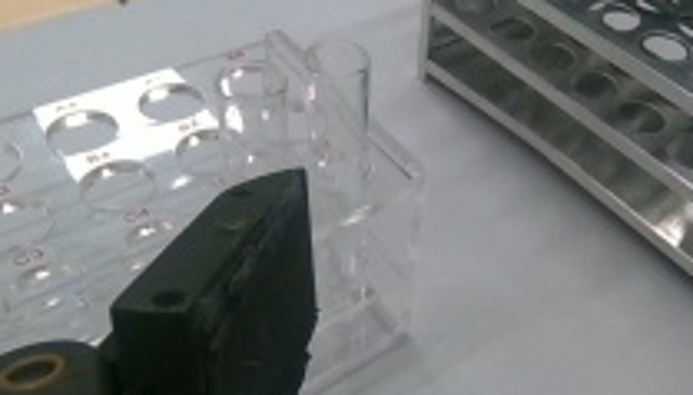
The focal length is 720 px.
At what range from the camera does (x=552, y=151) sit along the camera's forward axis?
281 millimetres

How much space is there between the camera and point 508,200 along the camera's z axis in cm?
28.5

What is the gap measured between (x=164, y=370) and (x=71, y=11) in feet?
1.262

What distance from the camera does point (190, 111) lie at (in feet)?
0.689

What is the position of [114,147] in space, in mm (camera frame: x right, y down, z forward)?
(-58, -13, 199)

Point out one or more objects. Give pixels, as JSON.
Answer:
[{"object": "clear plastic rack", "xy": [24, 207]}]

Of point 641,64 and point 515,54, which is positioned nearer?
point 641,64

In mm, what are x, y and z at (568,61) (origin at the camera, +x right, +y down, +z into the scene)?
(89, -55, 279)

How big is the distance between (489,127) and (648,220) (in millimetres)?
90

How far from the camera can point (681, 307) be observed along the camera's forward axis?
0.245m

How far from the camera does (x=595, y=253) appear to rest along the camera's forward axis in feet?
0.866

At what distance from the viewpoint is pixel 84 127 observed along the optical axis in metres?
0.206

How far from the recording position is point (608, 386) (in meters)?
0.223

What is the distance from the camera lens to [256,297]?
80mm

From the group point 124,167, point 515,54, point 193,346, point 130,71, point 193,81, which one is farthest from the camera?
point 130,71

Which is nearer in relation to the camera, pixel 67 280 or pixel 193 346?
pixel 193 346

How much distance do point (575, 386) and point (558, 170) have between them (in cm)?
10.5

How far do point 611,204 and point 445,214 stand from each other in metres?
0.064
